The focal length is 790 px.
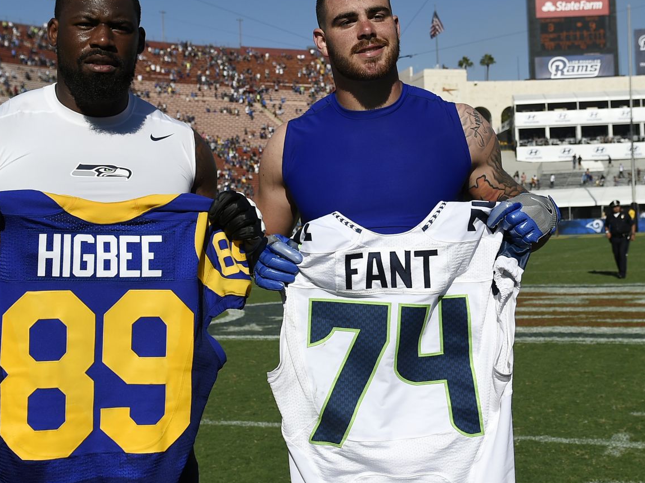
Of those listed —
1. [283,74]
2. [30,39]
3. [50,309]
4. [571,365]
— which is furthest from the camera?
[283,74]

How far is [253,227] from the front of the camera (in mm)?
2302

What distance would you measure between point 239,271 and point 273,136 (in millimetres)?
605

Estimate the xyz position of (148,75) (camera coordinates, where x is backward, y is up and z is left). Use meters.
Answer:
(-55.77, 11.62, 12.18)

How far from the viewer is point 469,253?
2.39 m

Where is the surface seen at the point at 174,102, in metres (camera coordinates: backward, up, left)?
(-53.13, 9.27, 9.89)

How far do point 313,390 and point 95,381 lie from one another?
623mm

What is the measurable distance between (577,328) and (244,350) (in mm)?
4357

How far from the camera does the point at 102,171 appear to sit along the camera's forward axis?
7.80ft

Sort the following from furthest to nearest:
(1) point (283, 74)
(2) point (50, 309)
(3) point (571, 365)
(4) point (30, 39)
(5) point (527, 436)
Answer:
(1) point (283, 74) → (4) point (30, 39) → (3) point (571, 365) → (5) point (527, 436) → (2) point (50, 309)

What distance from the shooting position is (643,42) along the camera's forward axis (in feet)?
228

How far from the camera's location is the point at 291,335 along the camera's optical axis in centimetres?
240

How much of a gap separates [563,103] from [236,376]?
64.4 m

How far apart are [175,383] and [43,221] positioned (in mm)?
600

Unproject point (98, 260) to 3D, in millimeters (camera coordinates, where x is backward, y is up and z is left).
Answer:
(-2309, -55, 649)

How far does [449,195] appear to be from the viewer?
8.52ft

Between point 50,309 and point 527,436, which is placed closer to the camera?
point 50,309

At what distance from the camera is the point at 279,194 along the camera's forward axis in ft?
9.16

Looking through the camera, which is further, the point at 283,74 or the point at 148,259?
the point at 283,74

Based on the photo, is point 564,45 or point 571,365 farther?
point 564,45

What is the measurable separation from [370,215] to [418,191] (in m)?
0.17

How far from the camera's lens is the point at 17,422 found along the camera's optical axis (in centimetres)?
221

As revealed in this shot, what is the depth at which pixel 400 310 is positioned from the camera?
234cm
